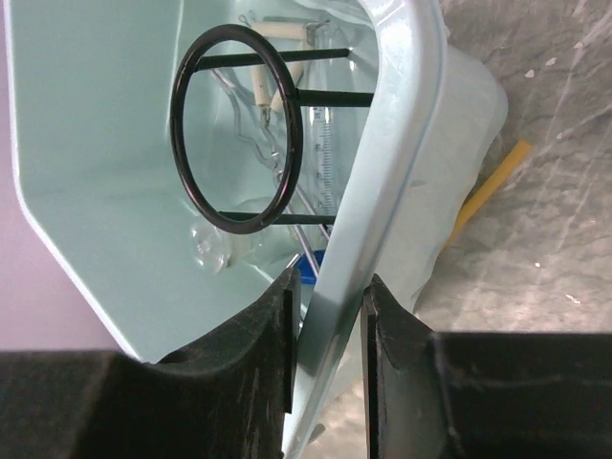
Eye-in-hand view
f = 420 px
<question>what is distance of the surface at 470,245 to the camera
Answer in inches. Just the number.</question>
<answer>9.5</answer>
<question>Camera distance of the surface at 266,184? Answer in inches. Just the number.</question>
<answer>13.3</answer>
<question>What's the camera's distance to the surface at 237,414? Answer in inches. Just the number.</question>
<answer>2.4</answer>
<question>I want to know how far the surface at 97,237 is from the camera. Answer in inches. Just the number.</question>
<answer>12.3</answer>
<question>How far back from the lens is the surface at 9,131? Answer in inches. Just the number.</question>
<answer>22.1</answer>
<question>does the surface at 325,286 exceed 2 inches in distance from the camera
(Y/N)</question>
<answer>Y</answer>
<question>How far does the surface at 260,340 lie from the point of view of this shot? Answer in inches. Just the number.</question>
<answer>3.3</answer>
